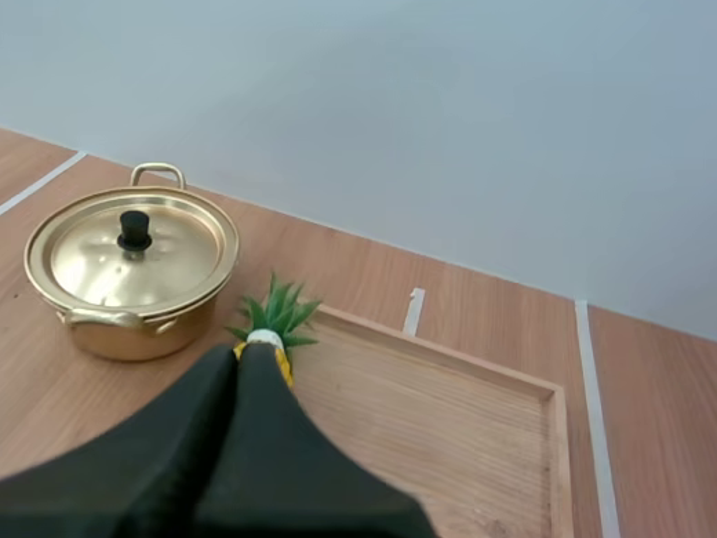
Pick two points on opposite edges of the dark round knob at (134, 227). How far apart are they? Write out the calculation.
True size ≈ 3.3 cm
Edges: (134, 210), (134, 250)
Size in the image = 250 - 210 = 40 px
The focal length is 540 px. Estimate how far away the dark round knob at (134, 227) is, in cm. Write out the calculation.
Depth = focal length · true size / size in the image = 540 · 3.3 / 40 = 44.5 cm
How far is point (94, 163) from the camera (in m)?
0.671
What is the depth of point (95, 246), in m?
0.434
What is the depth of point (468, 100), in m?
0.487
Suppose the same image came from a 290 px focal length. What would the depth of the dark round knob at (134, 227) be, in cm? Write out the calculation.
Depth = focal length · true size / size in the image = 290 · 3.3 / 40 = 23.9 cm
